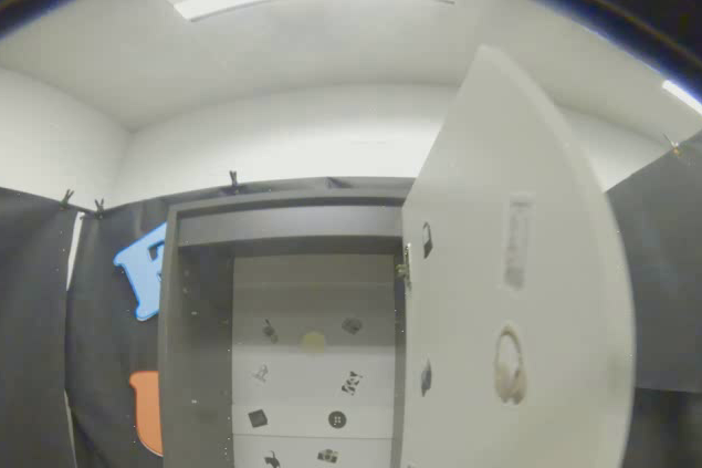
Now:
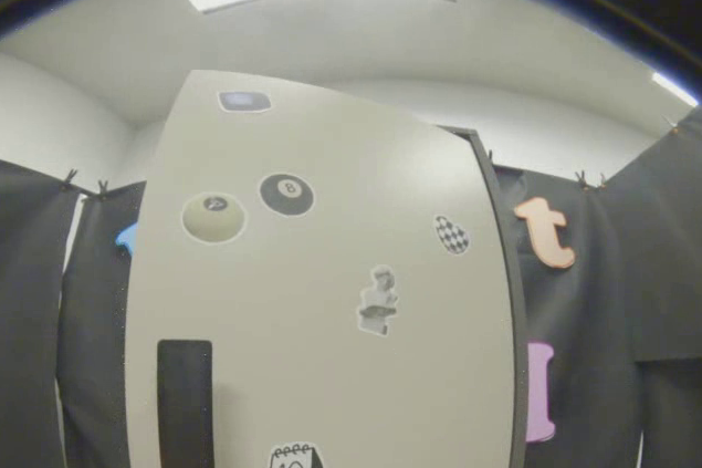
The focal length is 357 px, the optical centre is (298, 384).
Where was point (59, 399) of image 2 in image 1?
[68, 408]
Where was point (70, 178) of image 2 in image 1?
[67, 199]
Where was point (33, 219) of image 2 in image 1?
[34, 241]
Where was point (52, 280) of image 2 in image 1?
[57, 298]
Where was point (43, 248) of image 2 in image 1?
[45, 269]
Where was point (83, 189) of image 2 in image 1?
[81, 208]
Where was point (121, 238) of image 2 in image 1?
[118, 258]
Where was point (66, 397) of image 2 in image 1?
[75, 407]
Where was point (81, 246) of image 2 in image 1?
[82, 264]
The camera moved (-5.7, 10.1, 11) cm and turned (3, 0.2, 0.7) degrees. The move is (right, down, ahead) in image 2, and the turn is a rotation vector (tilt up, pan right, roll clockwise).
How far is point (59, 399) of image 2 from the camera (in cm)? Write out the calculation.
Same point in image 1: (68, 408)
Lens distortion: too large to triangulate
Estimated depth: about 87.4 cm
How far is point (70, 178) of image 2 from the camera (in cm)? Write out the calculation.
Same point in image 1: (67, 199)
Lens distortion: too large to triangulate
Estimated depth: about 78.7 cm
